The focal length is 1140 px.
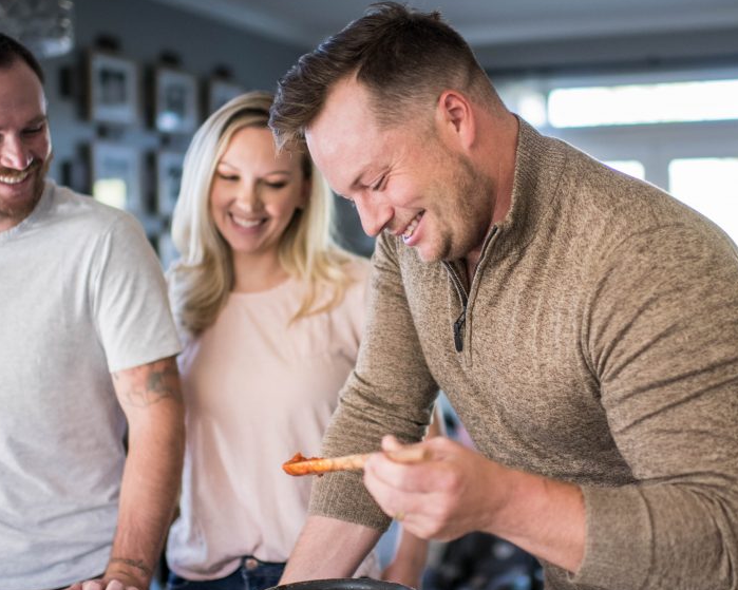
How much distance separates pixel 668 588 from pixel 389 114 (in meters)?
0.63

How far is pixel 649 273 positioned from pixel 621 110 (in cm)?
692

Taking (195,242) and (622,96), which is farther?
(622,96)

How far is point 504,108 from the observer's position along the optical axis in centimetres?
150

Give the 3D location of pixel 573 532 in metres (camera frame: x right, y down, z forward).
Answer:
(0.21, 0.24, 1.18)

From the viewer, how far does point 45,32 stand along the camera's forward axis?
11.5 feet

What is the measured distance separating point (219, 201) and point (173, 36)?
14.2 feet

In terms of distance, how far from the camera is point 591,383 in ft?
4.54

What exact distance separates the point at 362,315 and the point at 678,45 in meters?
6.07

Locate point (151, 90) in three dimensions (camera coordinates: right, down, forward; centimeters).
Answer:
(-116, -109, 610)

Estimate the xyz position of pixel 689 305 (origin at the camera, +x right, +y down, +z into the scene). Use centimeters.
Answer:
(34, 1, 124)

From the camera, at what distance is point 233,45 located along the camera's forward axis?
23.1 feet

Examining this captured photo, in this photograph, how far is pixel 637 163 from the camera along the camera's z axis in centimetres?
788

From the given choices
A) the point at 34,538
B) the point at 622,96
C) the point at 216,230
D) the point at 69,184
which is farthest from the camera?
the point at 622,96

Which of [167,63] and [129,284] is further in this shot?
[167,63]

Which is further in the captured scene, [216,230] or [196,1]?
[196,1]

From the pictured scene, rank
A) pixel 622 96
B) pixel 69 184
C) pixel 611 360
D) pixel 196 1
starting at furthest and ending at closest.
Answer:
pixel 622 96, pixel 196 1, pixel 69 184, pixel 611 360

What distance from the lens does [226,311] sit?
2.27 meters

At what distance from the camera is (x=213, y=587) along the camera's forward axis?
215 cm

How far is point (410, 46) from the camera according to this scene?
1.42 metres

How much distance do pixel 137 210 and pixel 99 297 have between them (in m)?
4.14

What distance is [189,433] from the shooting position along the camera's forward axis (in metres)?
2.20

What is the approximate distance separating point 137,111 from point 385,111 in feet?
15.6
